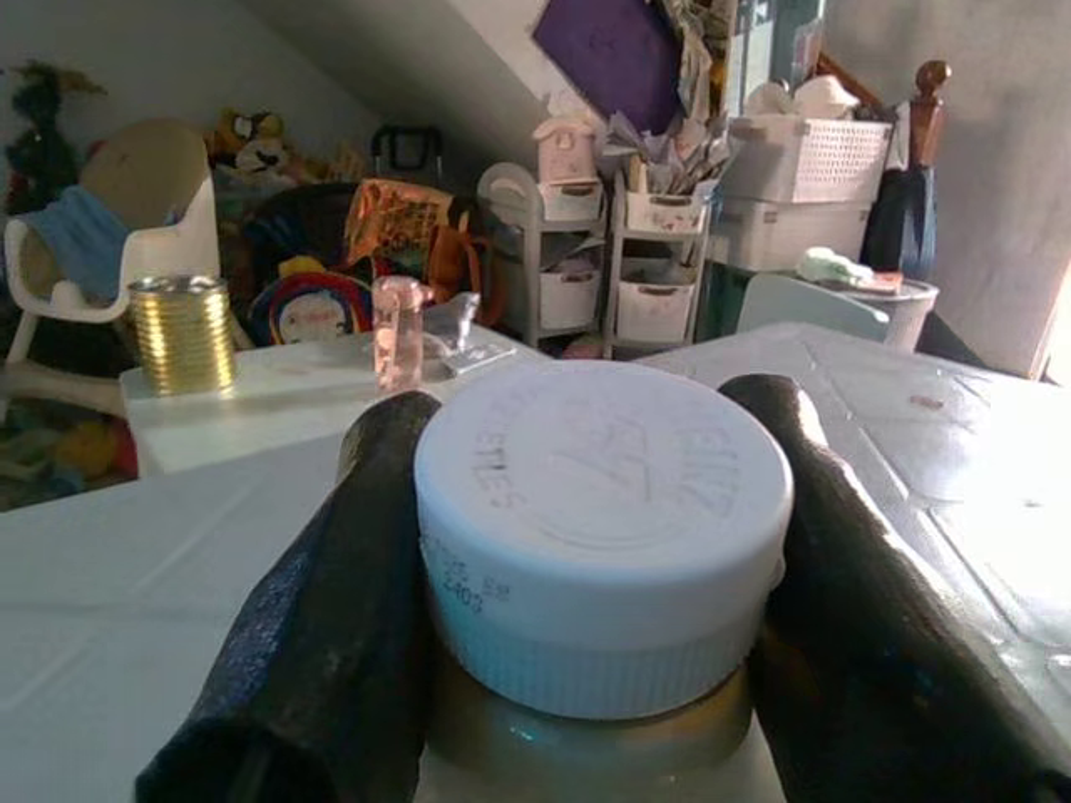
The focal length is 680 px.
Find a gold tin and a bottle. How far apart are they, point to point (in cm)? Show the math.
Gold tin: pixel (179, 310), depth ≈ 97.9 cm
Bottle: pixel (399, 296), depth ≈ 106.6 cm
Offset across the image ≈ 30.3 cm
Depth offset = 106.6 - 97.9 = 8.7 cm
Distance = √(offset across the image² + depth offset²) = √(30.3² + 8.7²) = 31.5 cm
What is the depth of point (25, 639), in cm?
22.6
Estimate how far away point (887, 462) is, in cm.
37.8
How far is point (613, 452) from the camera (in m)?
0.065
